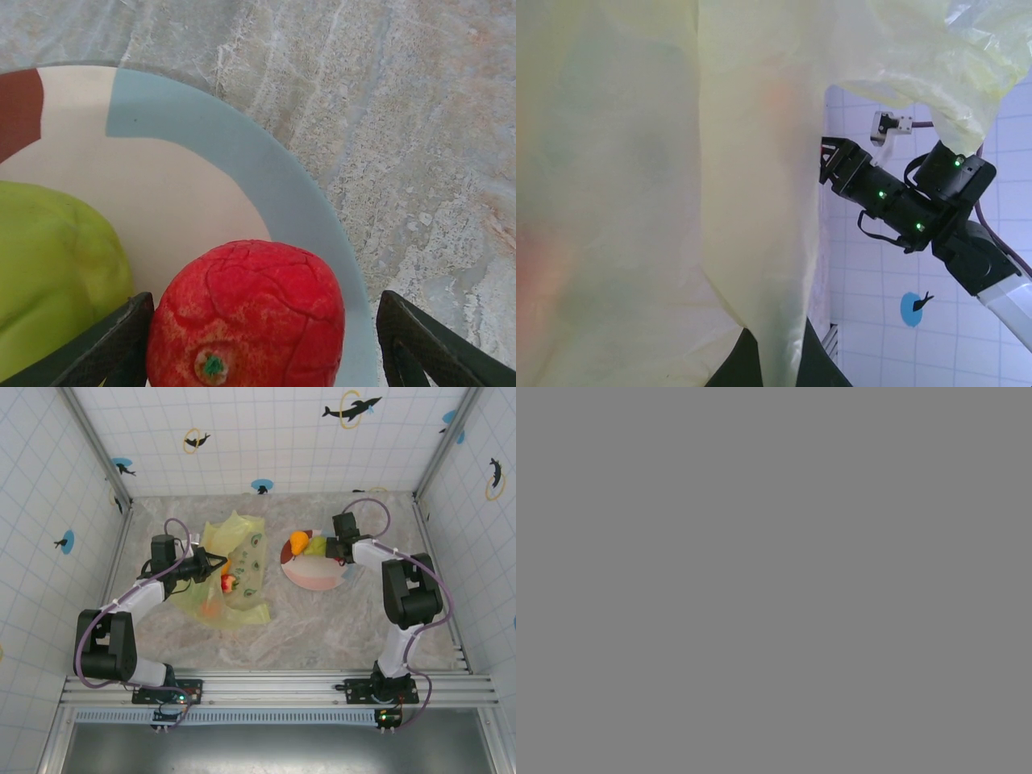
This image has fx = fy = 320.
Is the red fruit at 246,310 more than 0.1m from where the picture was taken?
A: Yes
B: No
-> B
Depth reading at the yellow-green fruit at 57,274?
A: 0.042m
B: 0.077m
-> B
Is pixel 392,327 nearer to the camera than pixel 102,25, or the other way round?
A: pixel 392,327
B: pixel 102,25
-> A
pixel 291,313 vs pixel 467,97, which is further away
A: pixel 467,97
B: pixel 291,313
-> A
